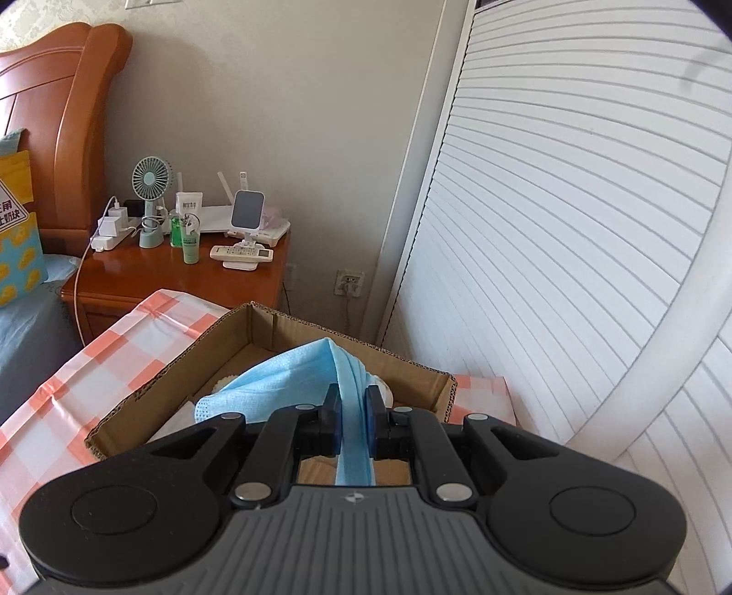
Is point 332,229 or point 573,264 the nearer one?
point 573,264

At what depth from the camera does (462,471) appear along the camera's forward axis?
0.06m

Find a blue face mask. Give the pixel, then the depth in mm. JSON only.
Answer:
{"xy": [283, 388], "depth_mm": 145}

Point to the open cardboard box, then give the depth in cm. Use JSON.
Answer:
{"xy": [255, 321], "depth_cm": 39.4}

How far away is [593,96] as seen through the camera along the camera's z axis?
27.4cm

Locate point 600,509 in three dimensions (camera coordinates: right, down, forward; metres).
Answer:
(0.046, 0.036, 0.043)

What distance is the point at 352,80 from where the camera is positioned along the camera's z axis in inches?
28.06

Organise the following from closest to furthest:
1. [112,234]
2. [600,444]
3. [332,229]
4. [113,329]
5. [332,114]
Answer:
[600,444], [113,329], [112,234], [332,114], [332,229]

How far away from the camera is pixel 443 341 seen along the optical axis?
0.69 meters

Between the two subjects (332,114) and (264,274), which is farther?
(332,114)

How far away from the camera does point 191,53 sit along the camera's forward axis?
0.60 m

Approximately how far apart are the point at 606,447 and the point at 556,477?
26.1 centimetres

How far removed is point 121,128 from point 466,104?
2.955 ft

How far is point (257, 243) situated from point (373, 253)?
37.6 centimetres

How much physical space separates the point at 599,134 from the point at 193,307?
59.5 cm

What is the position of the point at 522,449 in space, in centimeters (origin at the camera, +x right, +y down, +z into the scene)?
(4.1, 3.3, 7.1)

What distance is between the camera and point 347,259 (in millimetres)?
1020

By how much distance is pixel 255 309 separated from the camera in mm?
387

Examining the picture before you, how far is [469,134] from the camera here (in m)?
0.61
